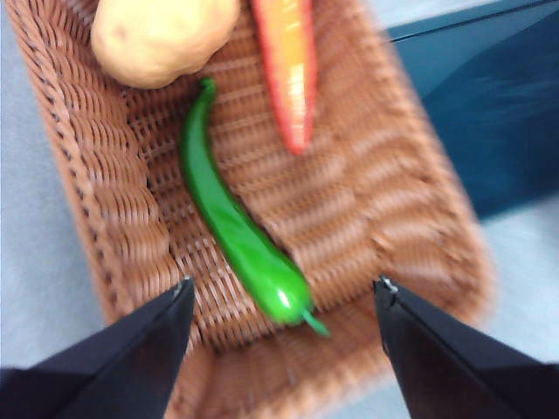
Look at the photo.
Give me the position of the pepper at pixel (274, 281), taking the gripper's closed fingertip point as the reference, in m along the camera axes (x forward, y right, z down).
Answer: (0.089, -0.006, 0.013)
